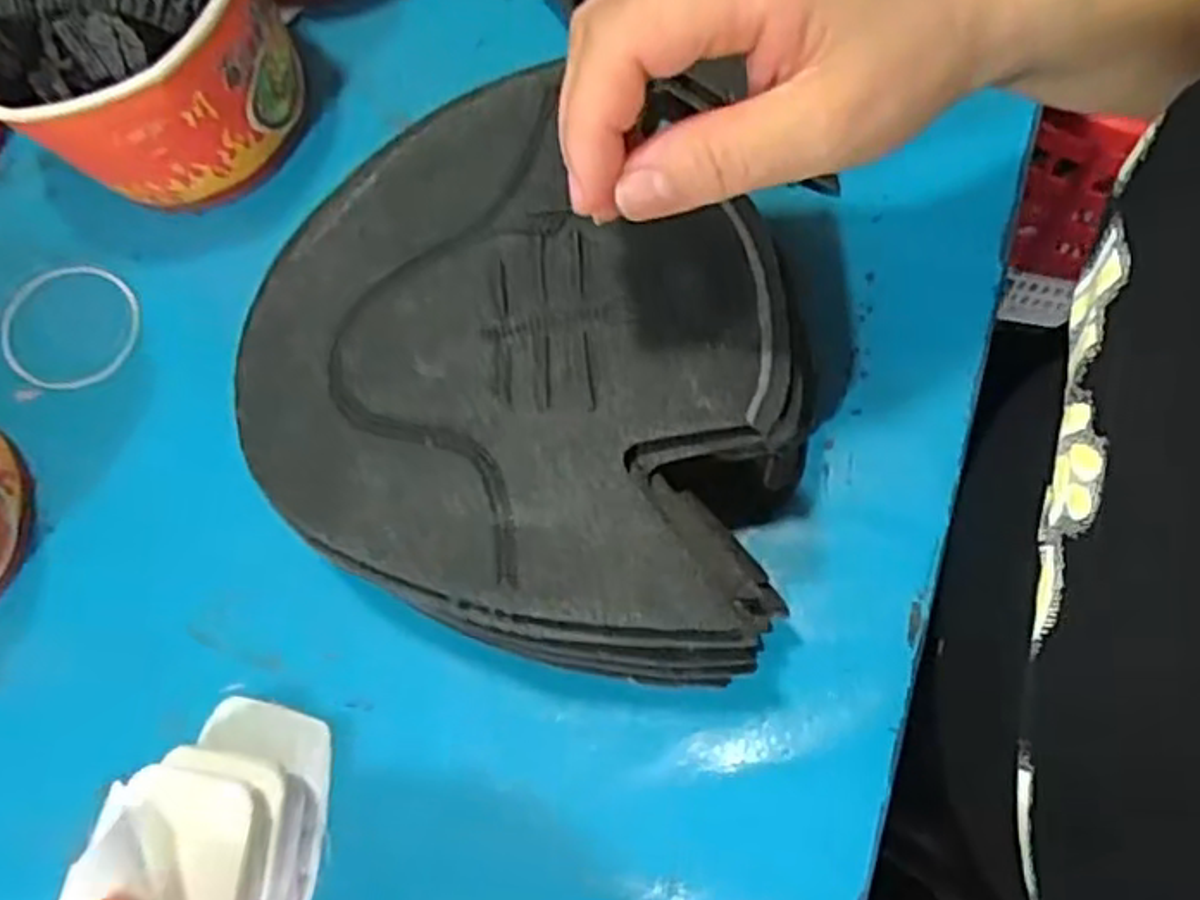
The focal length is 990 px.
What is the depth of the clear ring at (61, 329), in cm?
39.4
